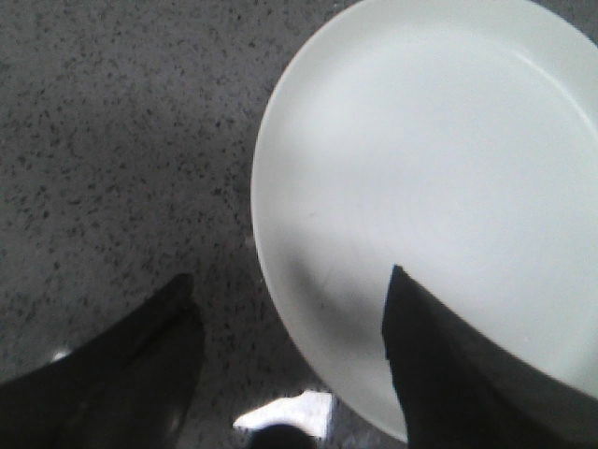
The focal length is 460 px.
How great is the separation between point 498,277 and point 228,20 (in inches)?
6.42

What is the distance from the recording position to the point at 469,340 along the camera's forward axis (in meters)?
0.085

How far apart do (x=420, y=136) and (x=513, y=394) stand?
0.152 metres

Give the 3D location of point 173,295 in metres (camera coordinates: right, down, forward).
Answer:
(-0.028, 0.020, 0.100)

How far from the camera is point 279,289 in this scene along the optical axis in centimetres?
16.9

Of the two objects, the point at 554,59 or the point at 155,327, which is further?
the point at 554,59

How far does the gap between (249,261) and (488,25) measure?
151mm

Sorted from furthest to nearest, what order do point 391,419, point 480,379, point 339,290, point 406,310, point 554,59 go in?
1. point 554,59
2. point 339,290
3. point 391,419
4. point 406,310
5. point 480,379

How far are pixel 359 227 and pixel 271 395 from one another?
0.075m

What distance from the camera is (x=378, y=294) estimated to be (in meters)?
0.188

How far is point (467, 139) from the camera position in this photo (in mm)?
212

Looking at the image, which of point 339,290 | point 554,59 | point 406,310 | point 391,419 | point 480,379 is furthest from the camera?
point 554,59

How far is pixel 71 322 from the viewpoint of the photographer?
0.168 m

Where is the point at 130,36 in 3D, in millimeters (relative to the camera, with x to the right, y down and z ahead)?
(-71, -70, 194)

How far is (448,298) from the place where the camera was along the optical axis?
19.4 cm

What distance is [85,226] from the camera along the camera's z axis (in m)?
0.175

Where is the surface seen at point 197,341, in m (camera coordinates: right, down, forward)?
(-0.024, 0.032, 0.106)

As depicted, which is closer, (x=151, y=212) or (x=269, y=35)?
(x=151, y=212)

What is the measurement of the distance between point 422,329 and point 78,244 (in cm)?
13.5

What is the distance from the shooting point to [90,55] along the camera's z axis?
7.45 inches

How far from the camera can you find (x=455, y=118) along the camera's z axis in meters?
0.212

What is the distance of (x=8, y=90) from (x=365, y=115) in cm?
14.5

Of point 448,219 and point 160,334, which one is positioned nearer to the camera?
point 160,334
